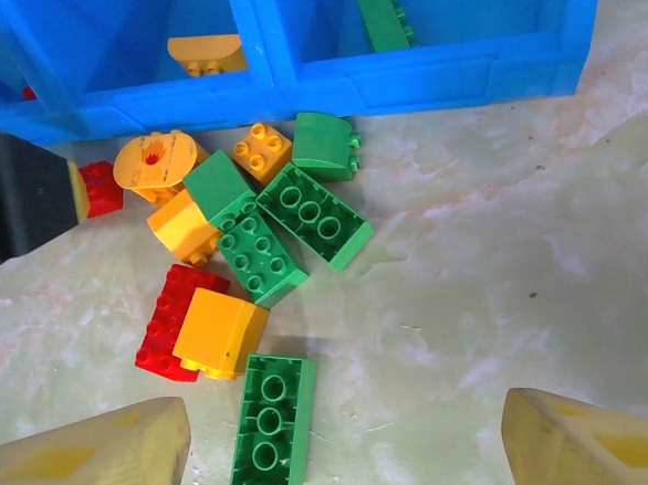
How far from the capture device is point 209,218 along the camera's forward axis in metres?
0.25

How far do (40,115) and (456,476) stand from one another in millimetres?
335

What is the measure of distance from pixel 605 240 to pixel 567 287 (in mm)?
31

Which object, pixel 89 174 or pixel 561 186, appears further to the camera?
pixel 89 174

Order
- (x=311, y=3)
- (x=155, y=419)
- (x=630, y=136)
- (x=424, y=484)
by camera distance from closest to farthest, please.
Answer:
(x=155, y=419), (x=424, y=484), (x=630, y=136), (x=311, y=3)

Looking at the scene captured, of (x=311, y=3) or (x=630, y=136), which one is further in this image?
(x=311, y=3)

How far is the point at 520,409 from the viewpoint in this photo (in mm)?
83

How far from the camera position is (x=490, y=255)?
0.742ft

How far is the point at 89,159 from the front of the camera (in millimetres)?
345

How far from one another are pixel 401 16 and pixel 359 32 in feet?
0.14

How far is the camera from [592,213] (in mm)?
217

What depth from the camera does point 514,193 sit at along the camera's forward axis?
0.763ft

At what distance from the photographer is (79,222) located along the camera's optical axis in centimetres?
24.2

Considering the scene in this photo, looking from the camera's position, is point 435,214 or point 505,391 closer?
point 505,391

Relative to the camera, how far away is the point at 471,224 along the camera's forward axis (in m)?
0.23

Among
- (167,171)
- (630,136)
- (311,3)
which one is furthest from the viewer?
(167,171)

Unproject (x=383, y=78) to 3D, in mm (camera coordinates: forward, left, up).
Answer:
(223, -31, 85)

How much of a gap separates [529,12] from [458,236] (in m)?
0.15

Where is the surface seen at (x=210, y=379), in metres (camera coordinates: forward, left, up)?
(0.254, 0.066, -0.081)

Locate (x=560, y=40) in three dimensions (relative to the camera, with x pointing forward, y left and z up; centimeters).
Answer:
(18.8, -10.6, 9.1)

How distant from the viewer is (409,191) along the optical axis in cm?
25.2

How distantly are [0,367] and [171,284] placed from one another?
16.0cm

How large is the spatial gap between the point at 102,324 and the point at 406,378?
0.20 metres
